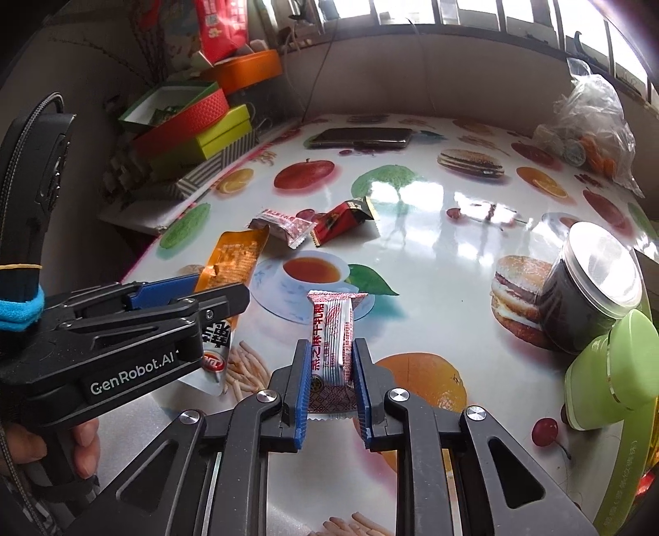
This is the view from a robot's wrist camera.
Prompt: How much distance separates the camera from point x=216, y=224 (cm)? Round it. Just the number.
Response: 28

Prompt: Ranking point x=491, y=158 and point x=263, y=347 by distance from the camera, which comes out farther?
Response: point x=491, y=158

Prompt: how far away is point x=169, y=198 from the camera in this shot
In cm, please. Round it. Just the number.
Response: 40

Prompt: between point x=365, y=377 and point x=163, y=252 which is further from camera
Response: point x=163, y=252

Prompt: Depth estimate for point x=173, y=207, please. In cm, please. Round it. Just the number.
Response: 38

